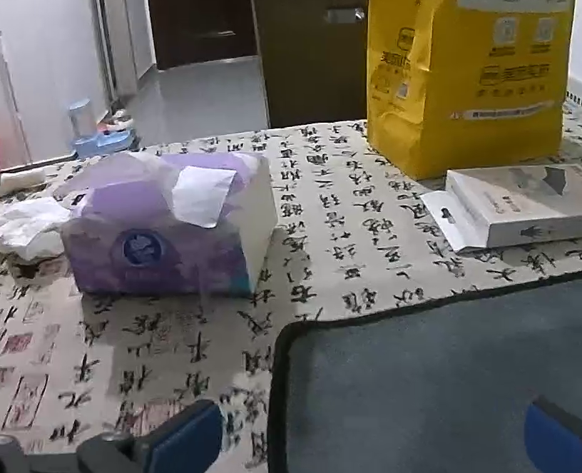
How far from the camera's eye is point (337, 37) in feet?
3.634

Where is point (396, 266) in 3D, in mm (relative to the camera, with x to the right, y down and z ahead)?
(73, 21, 366)

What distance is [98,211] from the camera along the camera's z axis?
341mm

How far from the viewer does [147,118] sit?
3.376m

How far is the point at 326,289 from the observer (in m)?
0.351

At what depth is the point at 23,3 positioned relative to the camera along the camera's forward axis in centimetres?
225.8

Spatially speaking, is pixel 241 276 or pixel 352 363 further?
pixel 241 276

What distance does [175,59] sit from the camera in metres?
4.500

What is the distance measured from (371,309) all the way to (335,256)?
0.218 ft

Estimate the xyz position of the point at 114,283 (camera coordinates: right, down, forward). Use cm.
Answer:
(-12.5, 3.1, 36.0)

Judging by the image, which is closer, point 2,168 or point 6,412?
point 6,412

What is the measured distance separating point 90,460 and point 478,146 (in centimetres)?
44.6

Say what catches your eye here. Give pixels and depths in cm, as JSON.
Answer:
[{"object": "purple tissue pack", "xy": [172, 236], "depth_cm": 33.2}, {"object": "counter", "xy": [58, 372], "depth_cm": 30.8}, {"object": "grey towel", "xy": [521, 372], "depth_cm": 24.6}]

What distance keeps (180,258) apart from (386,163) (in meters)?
0.262

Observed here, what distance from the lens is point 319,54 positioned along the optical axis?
112.2 cm

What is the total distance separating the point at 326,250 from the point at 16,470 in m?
0.327

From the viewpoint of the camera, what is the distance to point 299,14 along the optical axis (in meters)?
1.090

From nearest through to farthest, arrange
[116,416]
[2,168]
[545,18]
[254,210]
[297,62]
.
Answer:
[116,416] < [254,210] < [545,18] < [297,62] < [2,168]
